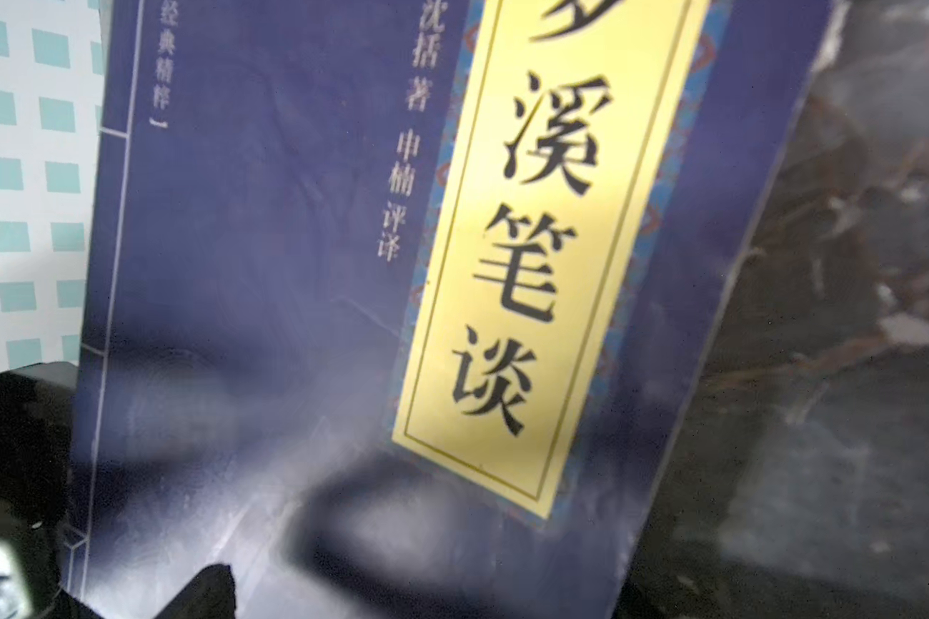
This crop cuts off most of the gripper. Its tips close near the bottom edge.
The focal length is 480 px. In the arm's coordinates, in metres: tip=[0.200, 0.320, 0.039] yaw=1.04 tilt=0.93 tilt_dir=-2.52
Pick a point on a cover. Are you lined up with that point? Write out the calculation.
Cover: at (292, 284)
Going straight down, the gripper lands at: (413, 602)
Error right in the image ≈ -0.017 m
Error up in the image ≈ 0.058 m
Image right, in the arm's axes = (cos(yaw), sin(yaw)) = (cos(1.04), sin(1.04)) = (0.506, 0.862)
Image up, in the arm's axes = (-sin(yaw), cos(yaw)) = (-0.862, 0.506)
Move = error right · image right + error up · image up = -0.017 · (0.506, 0.862) + 0.058 · (-0.862, 0.506) = (-0.059, 0.015) m
Goal = tip + move = (0.200, 0.320) + (-0.059, 0.015) = (0.141, 0.335) m
Length of the move = √((-0.059)² + 0.015²) = 0.061 m
Lined up (within 0.02 m)? 0.061 ≥ 0.02, so no
